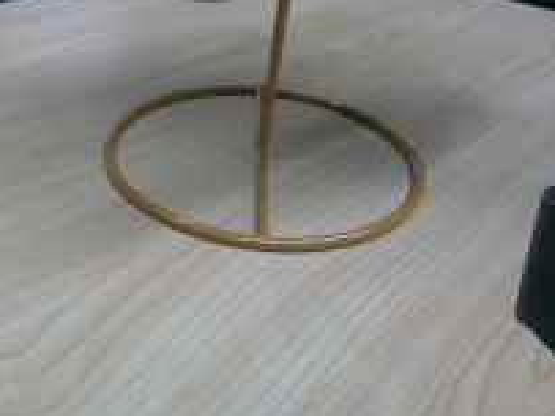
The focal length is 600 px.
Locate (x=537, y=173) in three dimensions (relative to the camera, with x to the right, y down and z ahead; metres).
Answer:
(0.132, -0.018, 0.329)

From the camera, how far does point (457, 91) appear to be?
413 millimetres

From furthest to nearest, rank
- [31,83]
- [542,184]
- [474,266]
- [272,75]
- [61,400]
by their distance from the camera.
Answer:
[31,83], [542,184], [272,75], [474,266], [61,400]

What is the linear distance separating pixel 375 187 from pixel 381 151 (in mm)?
38

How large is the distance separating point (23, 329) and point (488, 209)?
213 millimetres

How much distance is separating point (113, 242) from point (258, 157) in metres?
0.10

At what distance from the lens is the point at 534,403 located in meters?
0.20

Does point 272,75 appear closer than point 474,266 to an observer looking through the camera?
No

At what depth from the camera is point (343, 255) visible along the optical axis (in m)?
0.25

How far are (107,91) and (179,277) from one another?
0.576 ft

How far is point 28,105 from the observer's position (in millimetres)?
328

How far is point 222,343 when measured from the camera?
201 millimetres

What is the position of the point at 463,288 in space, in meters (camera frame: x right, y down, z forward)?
(0.070, 0.031, 0.242)

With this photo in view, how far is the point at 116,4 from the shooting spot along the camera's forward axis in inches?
19.84

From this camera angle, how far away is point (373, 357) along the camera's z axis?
20.7 cm

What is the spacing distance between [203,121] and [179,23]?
0.18 m

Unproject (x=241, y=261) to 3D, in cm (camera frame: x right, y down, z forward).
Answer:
(-1.5, 2.1, 23.8)

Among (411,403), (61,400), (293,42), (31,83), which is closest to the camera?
(61,400)

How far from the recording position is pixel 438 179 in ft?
1.02

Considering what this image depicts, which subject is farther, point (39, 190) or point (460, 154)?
point (460, 154)

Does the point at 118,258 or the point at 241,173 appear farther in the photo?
the point at 241,173

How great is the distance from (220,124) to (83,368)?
18.1 cm

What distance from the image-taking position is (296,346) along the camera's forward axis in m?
0.20
